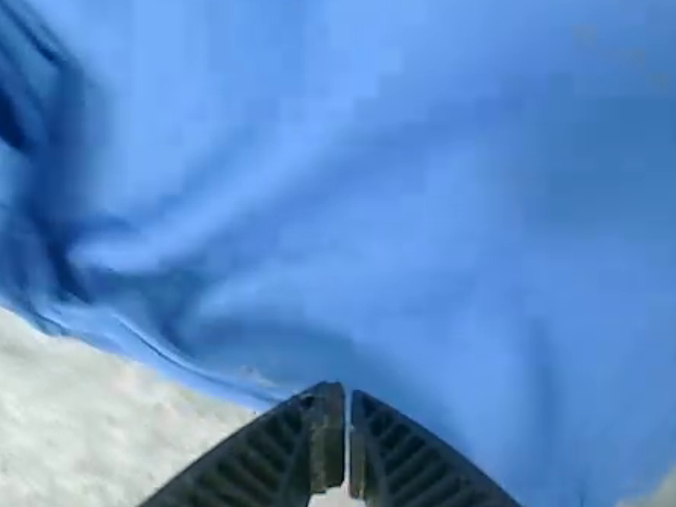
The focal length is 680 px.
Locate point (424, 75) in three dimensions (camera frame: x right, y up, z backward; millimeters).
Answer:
(20, 41, -161)

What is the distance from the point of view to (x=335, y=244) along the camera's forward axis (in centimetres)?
18.4

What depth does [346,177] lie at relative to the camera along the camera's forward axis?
0.574 feet

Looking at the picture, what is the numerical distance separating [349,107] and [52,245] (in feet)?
0.30

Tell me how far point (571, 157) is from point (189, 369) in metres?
0.12

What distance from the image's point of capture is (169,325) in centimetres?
20.1

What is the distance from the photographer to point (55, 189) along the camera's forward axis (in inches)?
7.32

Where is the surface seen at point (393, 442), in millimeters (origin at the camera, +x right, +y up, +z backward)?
(10, -33, -119)

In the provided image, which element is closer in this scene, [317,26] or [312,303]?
[317,26]

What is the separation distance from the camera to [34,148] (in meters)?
0.18

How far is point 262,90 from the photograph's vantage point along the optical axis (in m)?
0.17

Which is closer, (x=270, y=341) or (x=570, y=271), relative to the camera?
(x=570, y=271)

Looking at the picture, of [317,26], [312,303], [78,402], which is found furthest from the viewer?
[78,402]

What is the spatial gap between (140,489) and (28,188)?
11.0 cm

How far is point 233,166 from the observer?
177 millimetres

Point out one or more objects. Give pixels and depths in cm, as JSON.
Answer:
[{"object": "blue shirt", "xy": [424, 157], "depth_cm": 17.0}]

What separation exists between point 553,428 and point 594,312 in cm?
4.3

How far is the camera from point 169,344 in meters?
0.20
